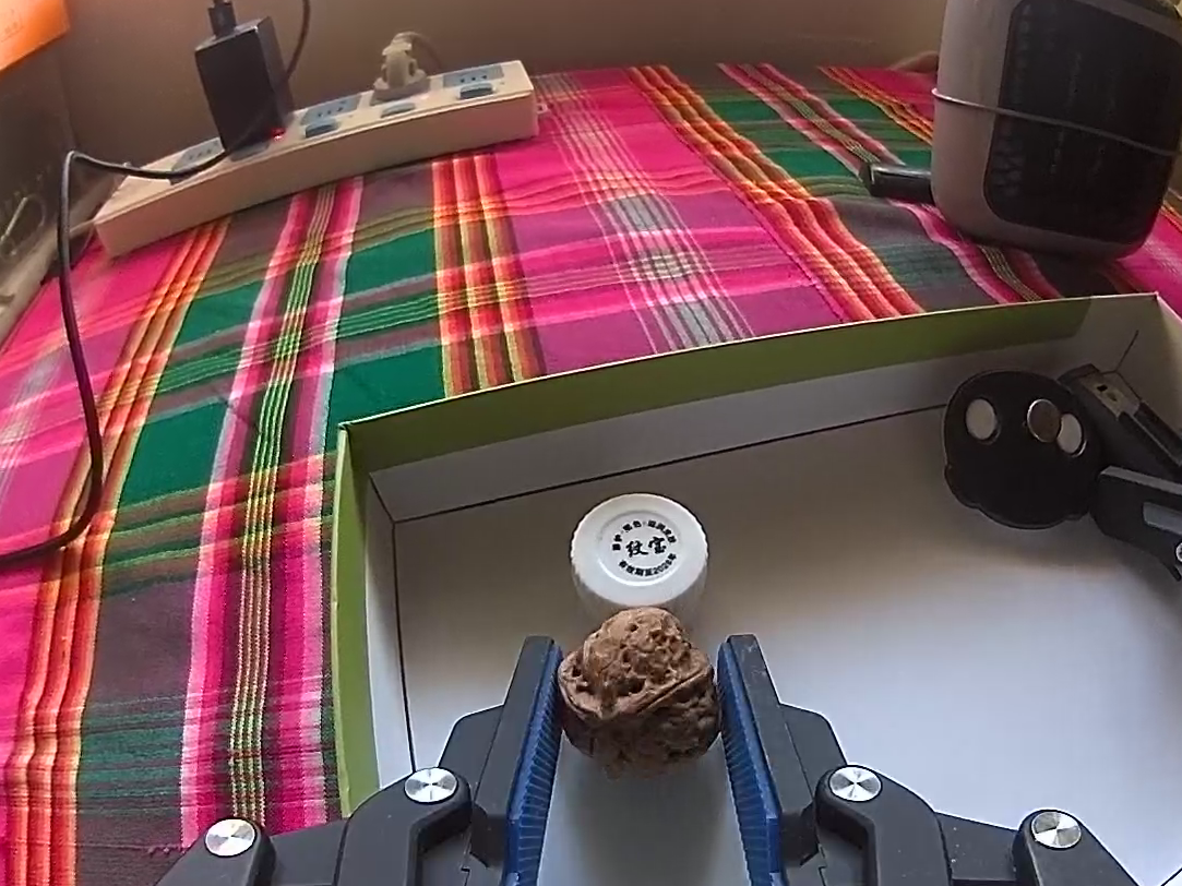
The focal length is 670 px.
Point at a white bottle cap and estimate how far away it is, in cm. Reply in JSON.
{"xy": [640, 549], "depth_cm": 13.0}
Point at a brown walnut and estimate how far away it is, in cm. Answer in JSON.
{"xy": [637, 705], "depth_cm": 9.8}
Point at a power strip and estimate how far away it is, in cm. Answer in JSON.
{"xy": [333, 146], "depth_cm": 27.9}
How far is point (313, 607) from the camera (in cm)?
14.5
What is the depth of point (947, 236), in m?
0.246
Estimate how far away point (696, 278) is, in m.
0.221
